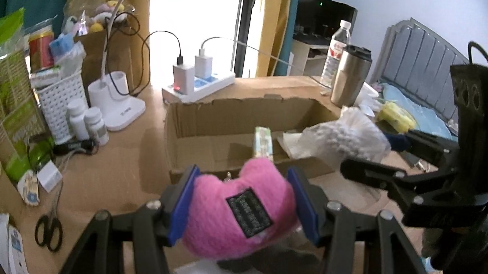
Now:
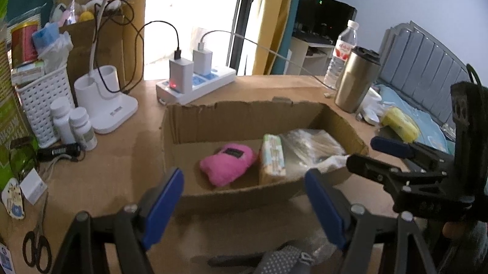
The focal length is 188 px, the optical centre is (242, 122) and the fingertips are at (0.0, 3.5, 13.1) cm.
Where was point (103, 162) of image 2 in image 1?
[114, 155]
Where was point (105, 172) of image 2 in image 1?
[116, 162]
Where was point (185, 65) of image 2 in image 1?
[187, 69]
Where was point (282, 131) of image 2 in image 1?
[273, 124]
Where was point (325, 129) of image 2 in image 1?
[316, 122]
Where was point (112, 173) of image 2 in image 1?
[122, 163]
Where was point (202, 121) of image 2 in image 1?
[201, 116]
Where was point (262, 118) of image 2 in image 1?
[255, 113]
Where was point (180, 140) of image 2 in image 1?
[182, 134]
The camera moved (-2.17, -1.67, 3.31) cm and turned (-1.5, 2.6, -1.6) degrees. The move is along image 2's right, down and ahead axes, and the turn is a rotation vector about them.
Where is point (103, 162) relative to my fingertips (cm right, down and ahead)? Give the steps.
In image 1: (114, 155)
Lens distortion: too large to triangulate
Estimated depth ≈ 20.7 cm
Right of the camera ≈ -19.4 cm
Down from the camera ≈ 5.7 cm
From the fingertips = (right, down, depth) - fingertips = (-19.4, 5.7, 20.7) - (0.0, 3.5, 13.1) = (-19.4, 2.2, 7.6) cm
Between the fingers? no
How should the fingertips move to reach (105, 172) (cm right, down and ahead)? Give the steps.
In image 1: (116, 162)
Lens distortion: too large to triangulate
Estimated depth ≈ 19.7 cm
Right of the camera ≈ -18.3 cm
Down from the camera ≈ 6.7 cm
From the fingertips = (right, down, depth) - fingertips = (-18.3, 6.7, 19.7) - (0.0, 3.5, 13.1) = (-18.3, 3.2, 6.6) cm
Between the fingers? no
